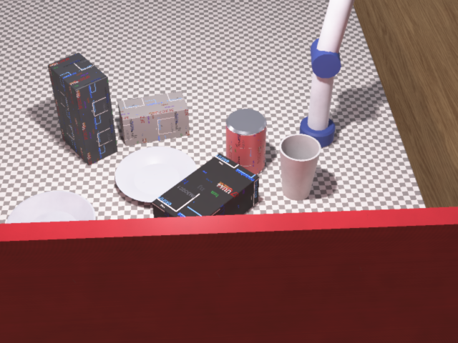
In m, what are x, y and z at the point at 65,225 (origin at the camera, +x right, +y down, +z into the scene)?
(-0.136, 0.045, 0.591)

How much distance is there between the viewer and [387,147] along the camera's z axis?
1.387 meters

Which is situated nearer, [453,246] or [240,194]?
[453,246]

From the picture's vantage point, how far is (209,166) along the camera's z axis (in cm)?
124.9

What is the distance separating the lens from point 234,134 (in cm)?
125.7

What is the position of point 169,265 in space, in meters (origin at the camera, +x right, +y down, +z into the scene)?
(-0.051, 0.081, 0.610)

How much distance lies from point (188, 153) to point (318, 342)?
71.8cm

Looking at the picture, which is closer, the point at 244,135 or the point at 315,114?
the point at 244,135

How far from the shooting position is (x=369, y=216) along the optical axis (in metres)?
0.600

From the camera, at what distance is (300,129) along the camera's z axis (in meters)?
1.383

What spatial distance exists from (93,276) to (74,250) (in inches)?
1.44

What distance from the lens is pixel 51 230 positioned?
58.7 centimetres

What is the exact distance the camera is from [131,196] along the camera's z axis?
1.261 metres

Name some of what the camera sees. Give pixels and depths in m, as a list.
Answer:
- box [210, 191]: 1.203 m
- cup [297, 169]: 1.216 m

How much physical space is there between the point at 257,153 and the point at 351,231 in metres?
0.700

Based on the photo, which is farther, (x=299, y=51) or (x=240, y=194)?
(x=299, y=51)

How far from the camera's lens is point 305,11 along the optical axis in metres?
1.764

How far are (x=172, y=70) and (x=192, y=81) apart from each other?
62 millimetres
